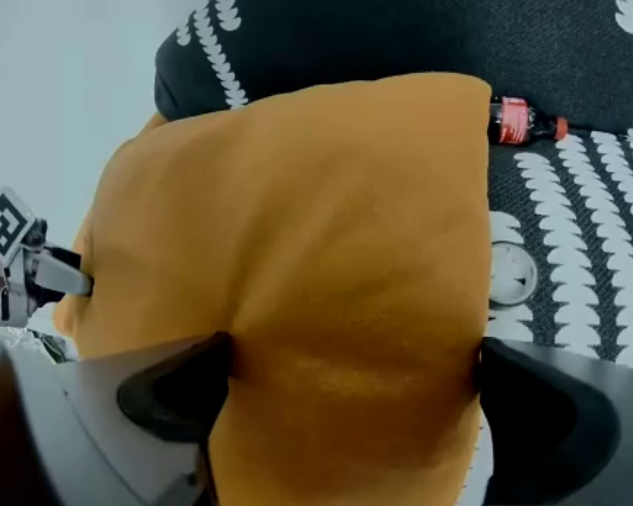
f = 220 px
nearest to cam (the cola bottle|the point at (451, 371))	point at (451, 371)
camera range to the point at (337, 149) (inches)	4.3
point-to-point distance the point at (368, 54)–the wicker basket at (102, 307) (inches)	Wicker basket not found.
